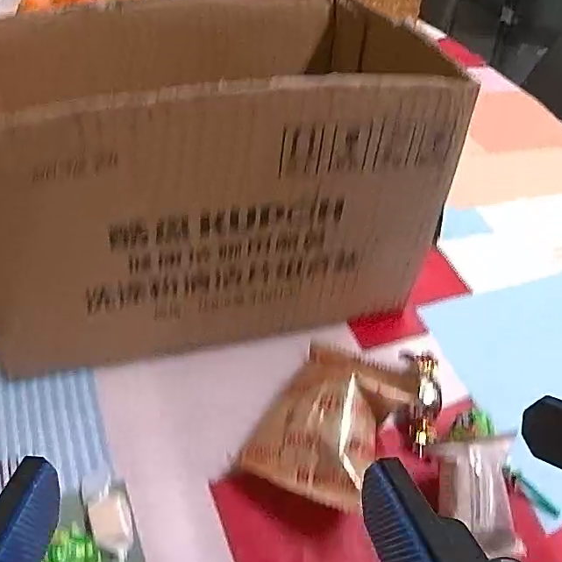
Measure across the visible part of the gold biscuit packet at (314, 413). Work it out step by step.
Real size ≈ 5.1 cm
Edge pixels: (279, 396), (376, 444)
Apparent size = √((376 - 279)² + (444 - 396)²) = 108 px
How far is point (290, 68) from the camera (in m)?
0.319
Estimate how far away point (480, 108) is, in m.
0.501
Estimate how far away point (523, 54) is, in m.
1.413
